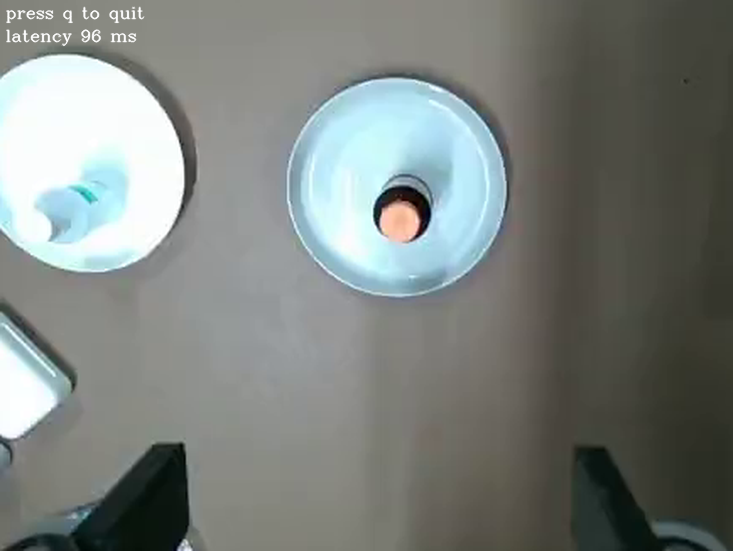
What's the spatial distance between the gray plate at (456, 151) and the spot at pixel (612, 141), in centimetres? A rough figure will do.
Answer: 13 cm
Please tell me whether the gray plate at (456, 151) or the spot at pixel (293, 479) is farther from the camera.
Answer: The spot at pixel (293, 479)
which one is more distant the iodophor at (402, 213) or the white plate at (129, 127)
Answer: The white plate
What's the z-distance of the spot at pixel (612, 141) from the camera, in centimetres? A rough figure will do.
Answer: 53 cm
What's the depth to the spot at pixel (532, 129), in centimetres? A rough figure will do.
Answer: 54 cm
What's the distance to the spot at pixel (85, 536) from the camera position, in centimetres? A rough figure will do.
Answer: 11 cm
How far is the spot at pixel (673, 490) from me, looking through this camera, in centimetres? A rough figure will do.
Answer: 62 cm
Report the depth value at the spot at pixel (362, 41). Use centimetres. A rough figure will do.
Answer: 53 cm
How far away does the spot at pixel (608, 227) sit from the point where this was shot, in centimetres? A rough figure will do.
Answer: 55 cm
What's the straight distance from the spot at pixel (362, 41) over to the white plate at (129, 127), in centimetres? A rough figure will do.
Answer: 21 cm
